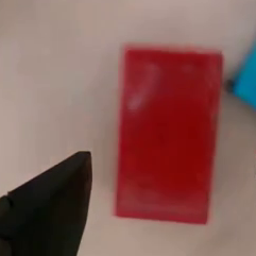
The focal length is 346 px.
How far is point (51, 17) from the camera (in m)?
0.129
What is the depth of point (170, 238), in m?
0.139
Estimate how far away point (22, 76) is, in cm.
13.2
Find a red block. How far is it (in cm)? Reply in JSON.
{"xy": [168, 135], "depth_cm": 12.0}
